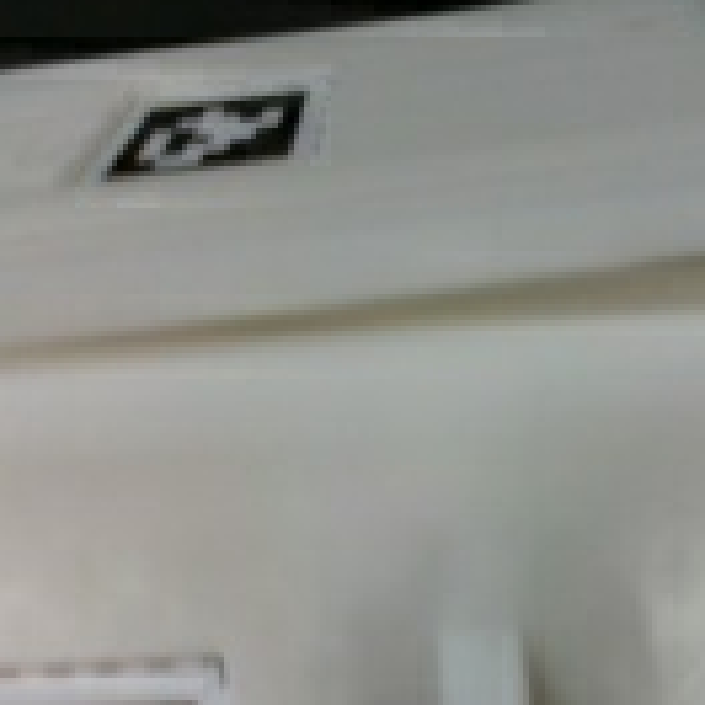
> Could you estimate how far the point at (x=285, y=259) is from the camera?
Its depth is about 7.3 centimetres.
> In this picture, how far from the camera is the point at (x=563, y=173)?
It's 7.3 centimetres away.
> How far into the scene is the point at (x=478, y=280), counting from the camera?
Roughly 7.3 centimetres from the viewpoint.
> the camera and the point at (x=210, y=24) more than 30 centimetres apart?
Nope.
